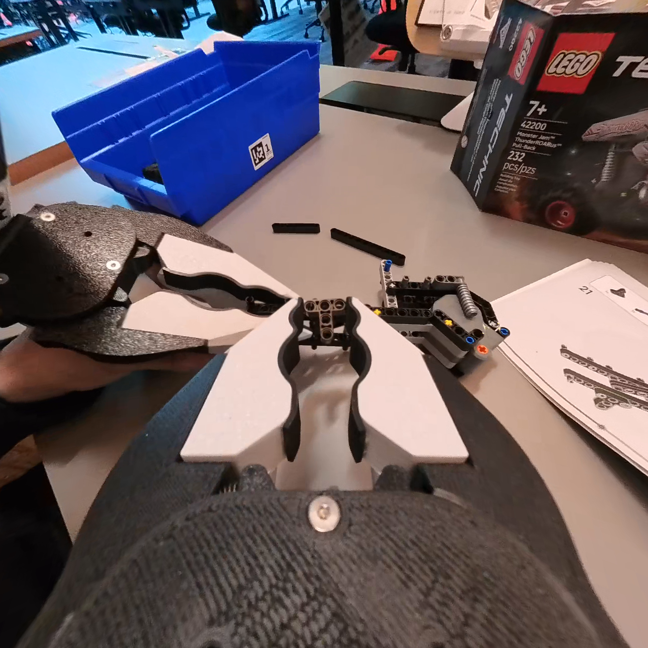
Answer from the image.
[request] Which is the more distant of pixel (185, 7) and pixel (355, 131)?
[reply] Pixel (185, 7).
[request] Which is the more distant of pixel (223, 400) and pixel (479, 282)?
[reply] Pixel (479, 282).
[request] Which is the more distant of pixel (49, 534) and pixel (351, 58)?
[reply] Pixel (351, 58).
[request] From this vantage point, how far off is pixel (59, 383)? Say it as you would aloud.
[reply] One hundred sixty-seven millimetres.
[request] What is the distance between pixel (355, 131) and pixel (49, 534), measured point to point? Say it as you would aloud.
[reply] Five hundred eighty-four millimetres.
